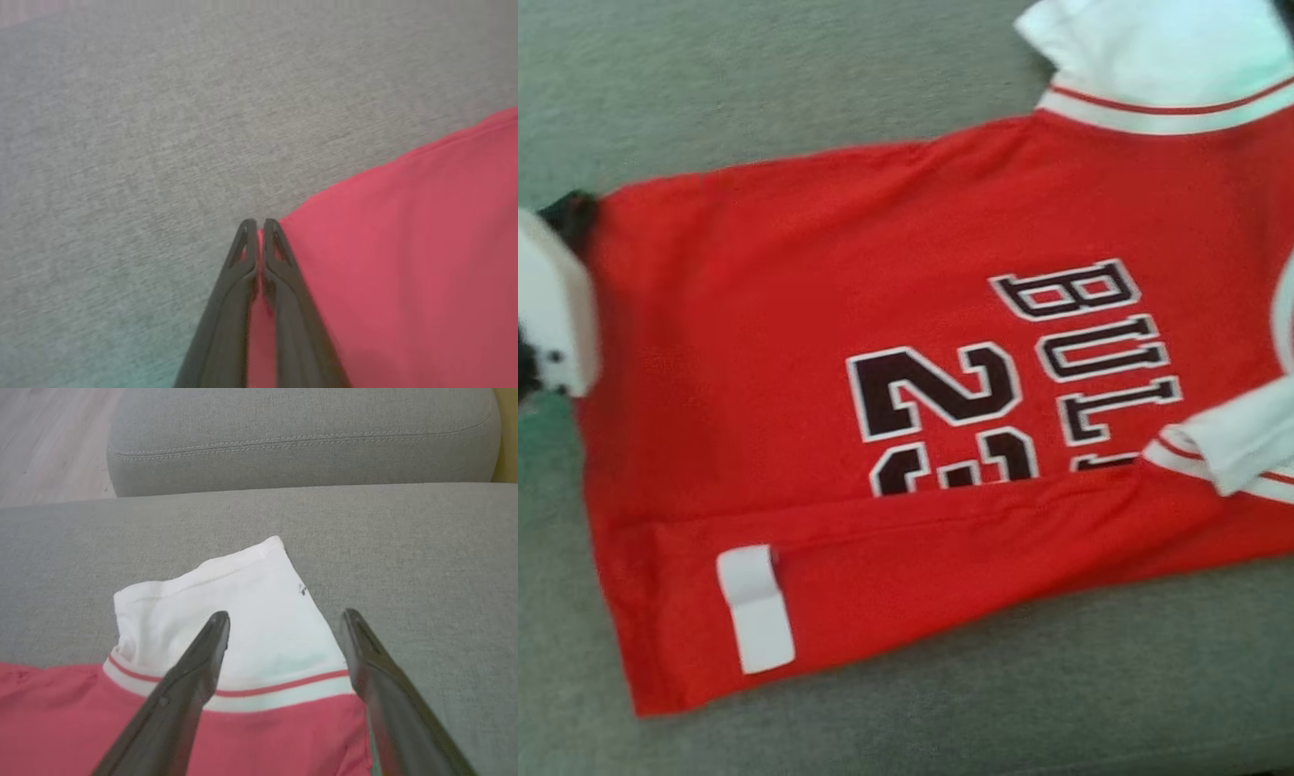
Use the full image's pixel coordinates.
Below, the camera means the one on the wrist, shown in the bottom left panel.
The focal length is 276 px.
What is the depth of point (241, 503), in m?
0.263
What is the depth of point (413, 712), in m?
0.069
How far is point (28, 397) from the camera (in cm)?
124.5
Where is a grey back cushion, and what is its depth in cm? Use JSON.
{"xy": [303, 429], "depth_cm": 33.8}
